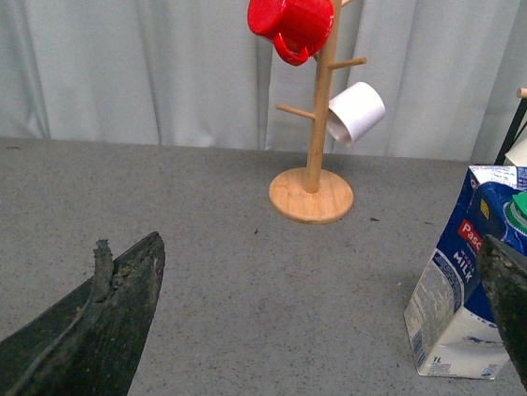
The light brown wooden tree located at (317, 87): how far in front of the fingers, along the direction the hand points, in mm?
about 385 mm

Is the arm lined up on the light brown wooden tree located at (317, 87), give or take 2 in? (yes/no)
no

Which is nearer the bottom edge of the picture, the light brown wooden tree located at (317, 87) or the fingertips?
the fingertips

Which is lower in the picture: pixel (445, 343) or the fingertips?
pixel (445, 343)

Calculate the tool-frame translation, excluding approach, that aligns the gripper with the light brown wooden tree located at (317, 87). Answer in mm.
33 mm to the right, 71 mm down

